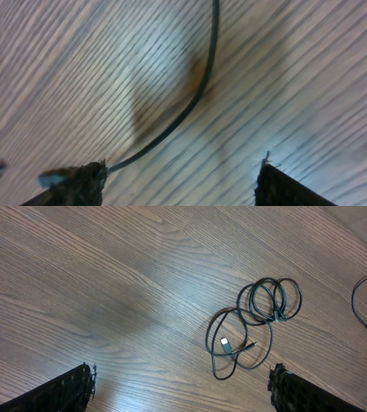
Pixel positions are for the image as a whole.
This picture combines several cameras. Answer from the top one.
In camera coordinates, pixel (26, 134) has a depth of six inches.
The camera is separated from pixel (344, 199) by six inches.
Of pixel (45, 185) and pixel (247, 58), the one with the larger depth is pixel (45, 185).
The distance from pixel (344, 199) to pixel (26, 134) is ten inches.
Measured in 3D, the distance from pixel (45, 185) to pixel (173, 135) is five inches.
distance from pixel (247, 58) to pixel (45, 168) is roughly seven inches
